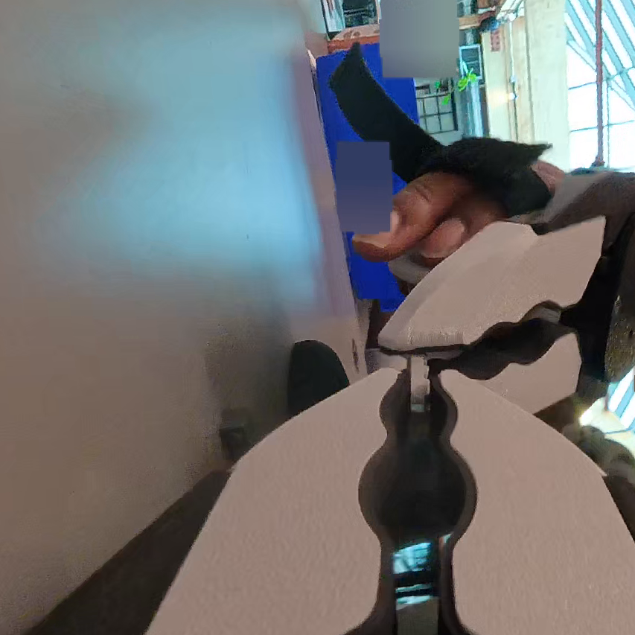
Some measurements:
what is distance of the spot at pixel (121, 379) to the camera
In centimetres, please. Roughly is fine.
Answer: 15 centimetres
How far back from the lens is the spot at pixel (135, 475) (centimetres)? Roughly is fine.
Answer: 14 centimetres
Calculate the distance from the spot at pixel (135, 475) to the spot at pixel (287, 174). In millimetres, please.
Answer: 290 millimetres
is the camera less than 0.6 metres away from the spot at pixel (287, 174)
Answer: yep
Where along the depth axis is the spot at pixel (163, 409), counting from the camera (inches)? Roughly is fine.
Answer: 6 inches
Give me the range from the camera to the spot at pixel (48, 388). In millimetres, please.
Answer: 121 millimetres
